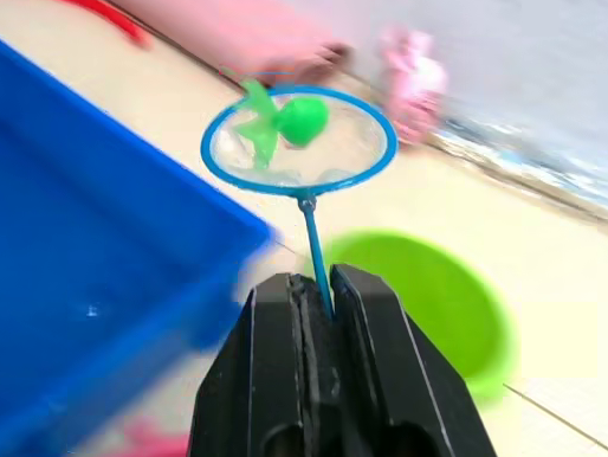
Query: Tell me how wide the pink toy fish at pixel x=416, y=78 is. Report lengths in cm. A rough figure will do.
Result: 8 cm
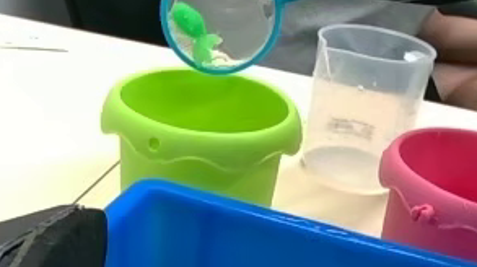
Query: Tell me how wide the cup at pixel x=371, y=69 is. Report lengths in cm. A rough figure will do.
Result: 9 cm
